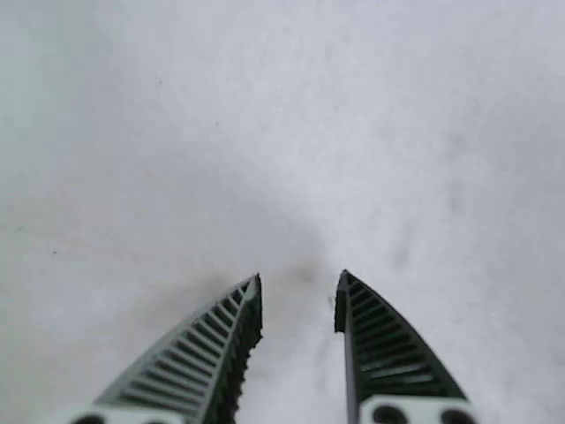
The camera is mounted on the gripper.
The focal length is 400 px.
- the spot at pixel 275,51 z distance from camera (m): 0.165
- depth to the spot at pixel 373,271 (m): 0.170
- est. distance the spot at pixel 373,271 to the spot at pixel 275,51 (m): 0.101
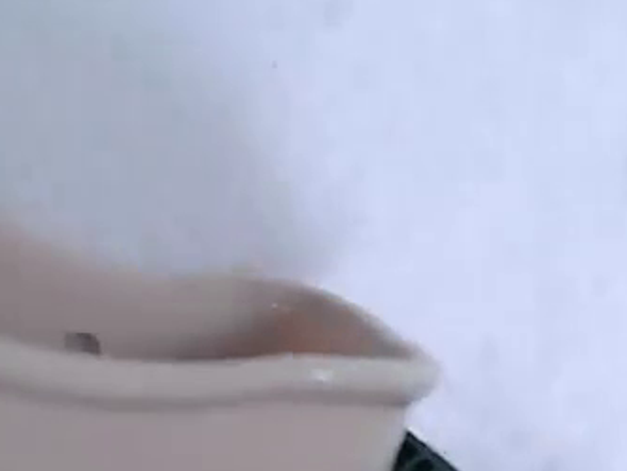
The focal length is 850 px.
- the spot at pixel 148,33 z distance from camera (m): 0.136
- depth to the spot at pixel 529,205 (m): 0.139
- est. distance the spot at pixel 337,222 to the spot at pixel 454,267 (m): 0.021
